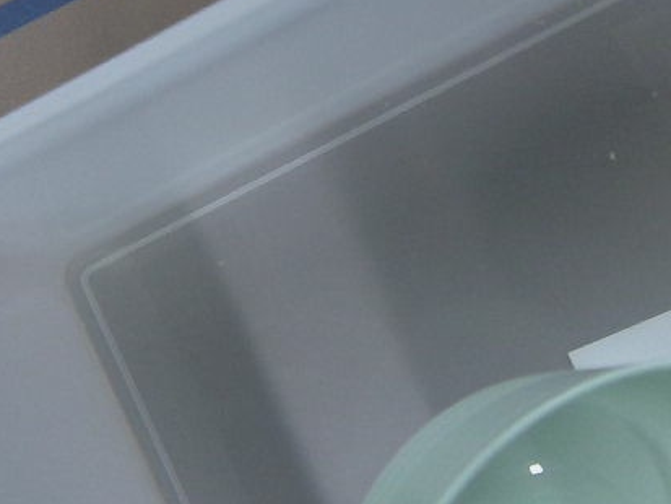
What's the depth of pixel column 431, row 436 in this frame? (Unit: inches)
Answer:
7.5 inches.
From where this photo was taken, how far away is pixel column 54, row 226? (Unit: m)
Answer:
0.221 meters.
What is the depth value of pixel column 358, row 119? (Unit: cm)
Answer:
23.2 centimeters.
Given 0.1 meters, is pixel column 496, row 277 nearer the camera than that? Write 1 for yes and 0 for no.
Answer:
0
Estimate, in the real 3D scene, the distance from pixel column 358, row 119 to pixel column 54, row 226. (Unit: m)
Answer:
0.098 meters.
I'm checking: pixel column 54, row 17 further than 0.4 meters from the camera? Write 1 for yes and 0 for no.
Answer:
0
